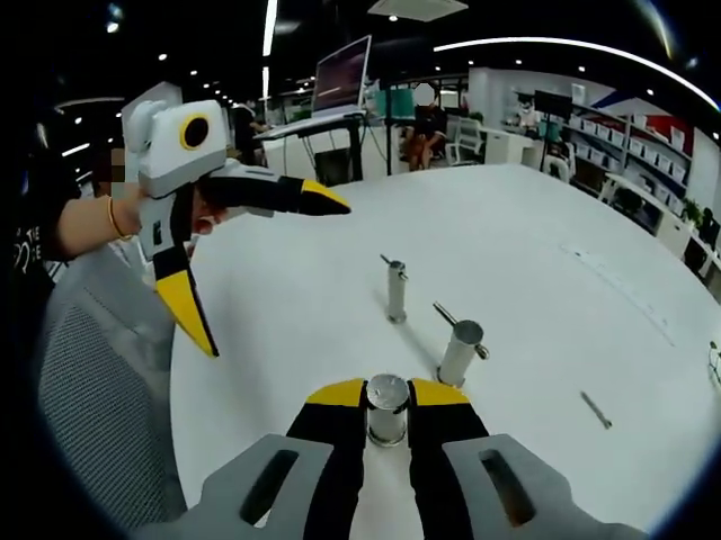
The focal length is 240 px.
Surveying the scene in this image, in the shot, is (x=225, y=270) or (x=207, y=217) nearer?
(x=207, y=217)

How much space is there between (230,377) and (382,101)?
197.6cm

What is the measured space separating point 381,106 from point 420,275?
72.47 inches

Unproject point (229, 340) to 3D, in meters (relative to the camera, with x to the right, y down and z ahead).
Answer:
(-0.153, 0.069, 0.209)

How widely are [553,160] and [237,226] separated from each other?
445.1cm

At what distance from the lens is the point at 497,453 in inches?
1.76

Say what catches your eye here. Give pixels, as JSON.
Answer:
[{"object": "loose cotter pin", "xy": [596, 411]}, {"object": "grey mesh chair", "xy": [103, 384]}]

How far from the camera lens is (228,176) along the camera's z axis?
0.534ft

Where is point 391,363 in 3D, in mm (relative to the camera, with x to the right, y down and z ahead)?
(13, 75, 190)

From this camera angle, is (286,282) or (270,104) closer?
(286,282)

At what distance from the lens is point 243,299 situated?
0.256 metres

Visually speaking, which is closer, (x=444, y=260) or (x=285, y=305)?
(x=285, y=305)

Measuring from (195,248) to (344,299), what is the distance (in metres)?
0.358

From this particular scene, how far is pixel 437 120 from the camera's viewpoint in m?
1.794

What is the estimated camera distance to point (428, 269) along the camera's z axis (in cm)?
28.7

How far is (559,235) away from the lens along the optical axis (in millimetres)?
349

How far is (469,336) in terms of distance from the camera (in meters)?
0.130

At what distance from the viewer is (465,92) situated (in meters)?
4.129
